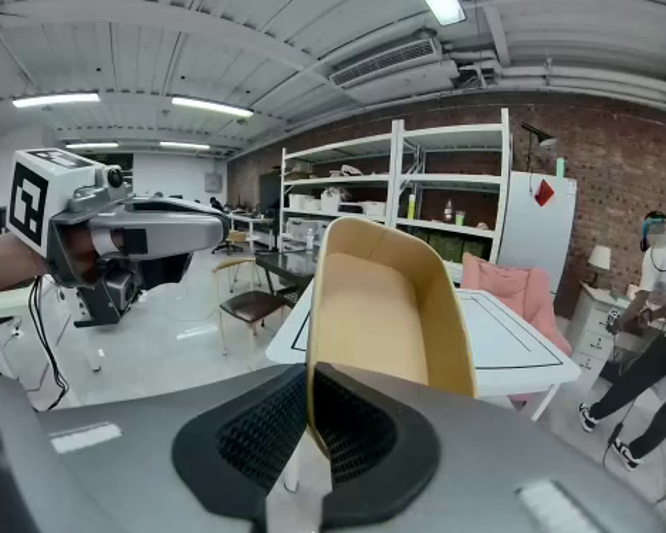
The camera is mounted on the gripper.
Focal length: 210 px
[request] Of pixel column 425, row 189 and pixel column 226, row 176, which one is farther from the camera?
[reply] Pixel column 226, row 176.
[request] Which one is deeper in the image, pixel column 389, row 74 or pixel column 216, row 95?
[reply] Pixel column 216, row 95.
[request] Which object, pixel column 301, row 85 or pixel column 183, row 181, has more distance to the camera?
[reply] Pixel column 183, row 181.
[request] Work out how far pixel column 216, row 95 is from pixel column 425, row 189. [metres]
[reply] 3.65 metres.
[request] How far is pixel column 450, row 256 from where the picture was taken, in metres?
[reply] 2.10 metres.
